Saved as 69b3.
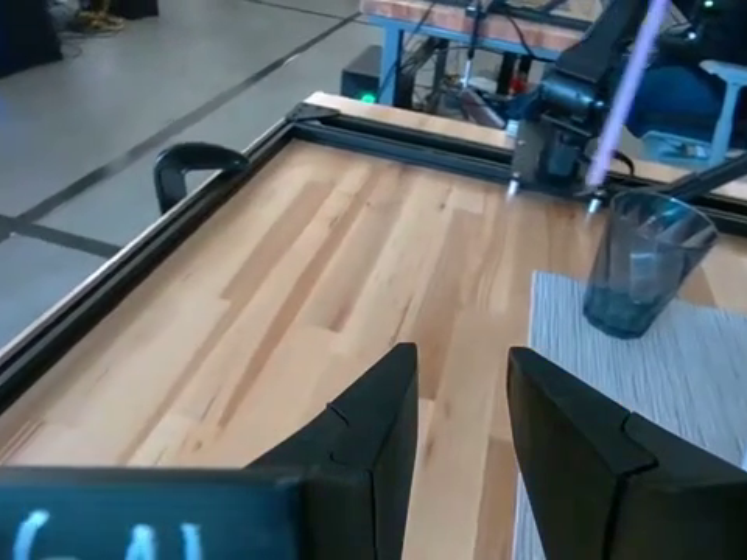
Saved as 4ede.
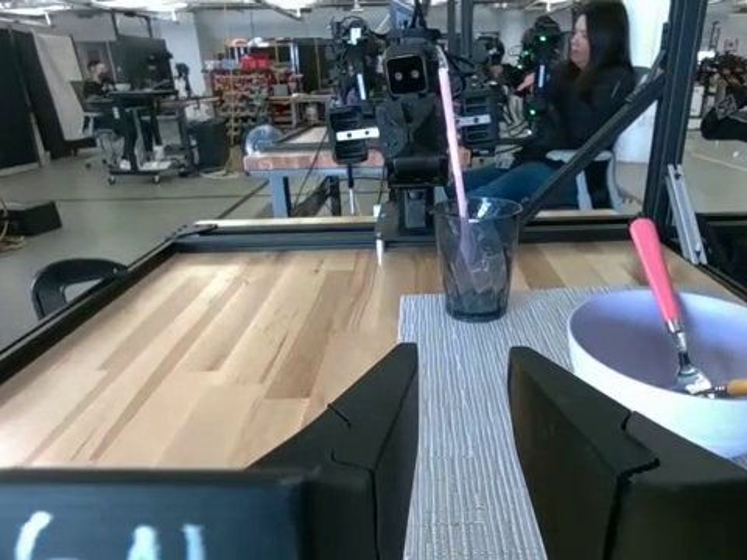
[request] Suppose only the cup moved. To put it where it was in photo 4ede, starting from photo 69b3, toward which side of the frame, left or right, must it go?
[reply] left
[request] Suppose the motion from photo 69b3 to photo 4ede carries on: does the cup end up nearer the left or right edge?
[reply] left
